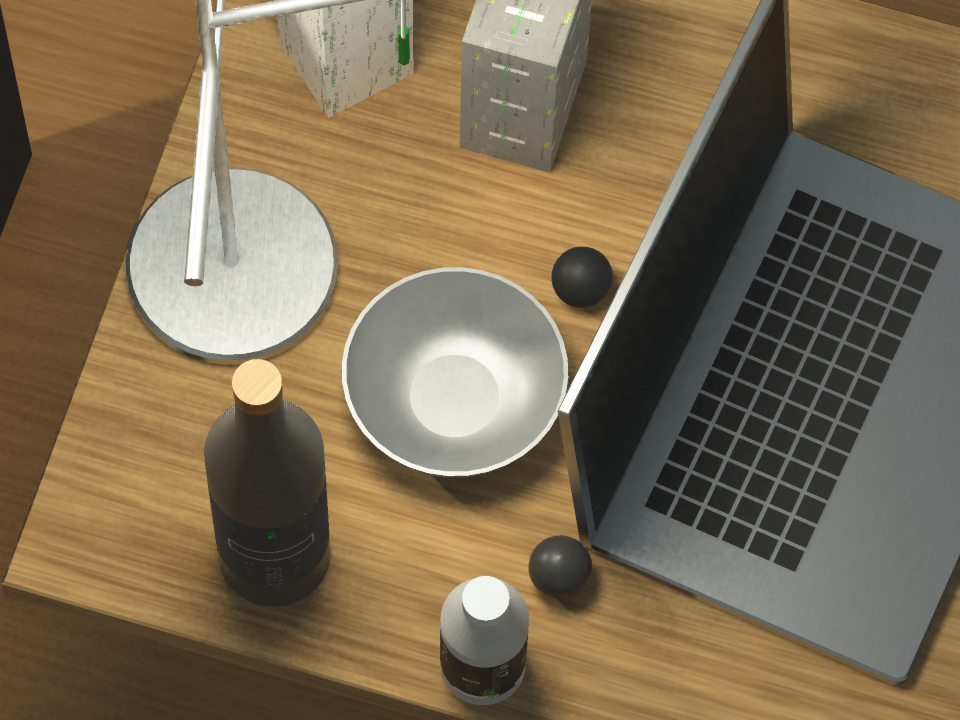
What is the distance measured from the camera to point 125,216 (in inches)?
136.46

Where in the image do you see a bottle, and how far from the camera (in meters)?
[268,491], 2.402 meters

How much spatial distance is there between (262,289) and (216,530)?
219 millimetres

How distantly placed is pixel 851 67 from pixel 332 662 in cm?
57.9

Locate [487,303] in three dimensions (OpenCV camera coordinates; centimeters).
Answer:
(0.5, -3.9, 264.5)

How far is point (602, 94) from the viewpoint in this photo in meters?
2.74

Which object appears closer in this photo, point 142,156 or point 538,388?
point 538,388

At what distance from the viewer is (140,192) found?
11.403ft

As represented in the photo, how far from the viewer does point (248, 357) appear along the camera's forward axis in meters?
2.64

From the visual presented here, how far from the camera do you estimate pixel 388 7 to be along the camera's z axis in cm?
262.9

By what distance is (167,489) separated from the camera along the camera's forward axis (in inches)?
102.97

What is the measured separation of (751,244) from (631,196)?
0.307 ft

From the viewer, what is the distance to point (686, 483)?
8.558ft

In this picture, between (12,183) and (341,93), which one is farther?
(12,183)

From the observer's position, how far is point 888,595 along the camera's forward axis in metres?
2.58

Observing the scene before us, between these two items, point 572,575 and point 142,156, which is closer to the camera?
point 572,575

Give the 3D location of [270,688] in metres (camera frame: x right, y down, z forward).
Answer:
(-0.180, 0.282, 3.293)

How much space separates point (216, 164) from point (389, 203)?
21.5 centimetres
